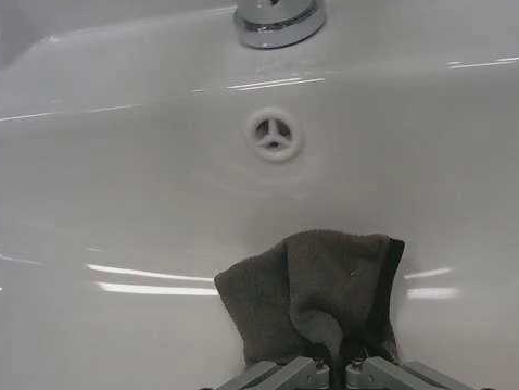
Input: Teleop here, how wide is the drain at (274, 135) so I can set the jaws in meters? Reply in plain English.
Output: Side to side, the width of the drain at (274, 135) is about 0.028m.
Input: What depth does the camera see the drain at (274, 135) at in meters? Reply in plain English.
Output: The drain at (274, 135) sits 0.213m from the camera.
